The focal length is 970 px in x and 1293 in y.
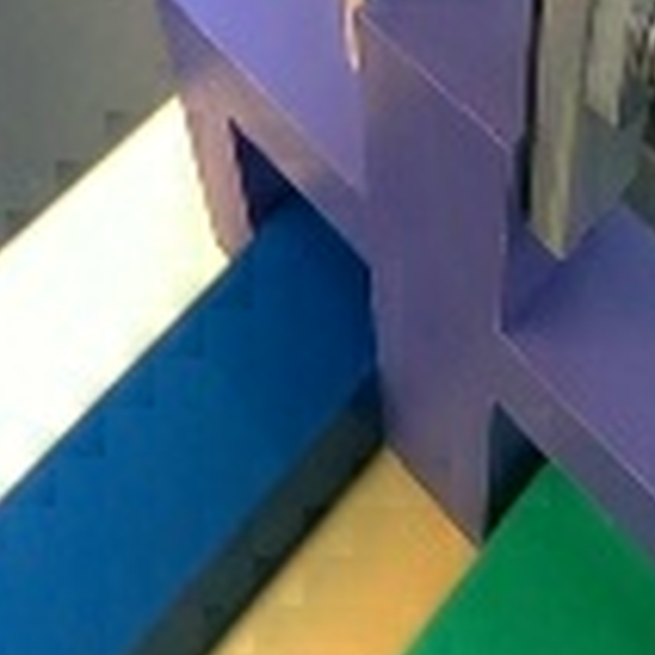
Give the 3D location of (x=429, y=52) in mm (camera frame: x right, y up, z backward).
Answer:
(15, 30, -141)

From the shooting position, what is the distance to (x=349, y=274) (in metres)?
0.210

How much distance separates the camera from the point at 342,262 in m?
0.212

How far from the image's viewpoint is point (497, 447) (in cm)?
18.7

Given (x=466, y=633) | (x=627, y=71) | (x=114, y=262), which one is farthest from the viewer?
(x=114, y=262)

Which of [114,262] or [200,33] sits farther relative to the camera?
[114,262]

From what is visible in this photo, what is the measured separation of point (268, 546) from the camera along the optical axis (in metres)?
0.201

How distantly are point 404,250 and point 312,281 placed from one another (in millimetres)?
42

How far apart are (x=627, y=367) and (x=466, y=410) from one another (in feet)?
0.123

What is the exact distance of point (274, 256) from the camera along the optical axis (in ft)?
0.698

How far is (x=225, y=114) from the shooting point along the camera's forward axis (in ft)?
0.682

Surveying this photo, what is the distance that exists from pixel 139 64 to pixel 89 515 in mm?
188

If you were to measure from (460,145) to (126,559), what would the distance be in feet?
0.298

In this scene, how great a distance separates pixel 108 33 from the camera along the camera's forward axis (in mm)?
359

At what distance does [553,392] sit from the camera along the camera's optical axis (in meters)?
0.155

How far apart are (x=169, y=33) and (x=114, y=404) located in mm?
61

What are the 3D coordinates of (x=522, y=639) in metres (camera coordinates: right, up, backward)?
(0.036, -0.043, -0.174)

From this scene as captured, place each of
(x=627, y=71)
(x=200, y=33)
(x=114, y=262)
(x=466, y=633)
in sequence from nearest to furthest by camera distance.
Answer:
(x=627, y=71) < (x=466, y=633) < (x=200, y=33) < (x=114, y=262)

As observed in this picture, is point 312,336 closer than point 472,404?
No

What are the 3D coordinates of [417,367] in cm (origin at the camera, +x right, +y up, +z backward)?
(1.8, -0.6, -19.2)

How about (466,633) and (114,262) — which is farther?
(114,262)

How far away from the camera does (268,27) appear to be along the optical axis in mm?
194
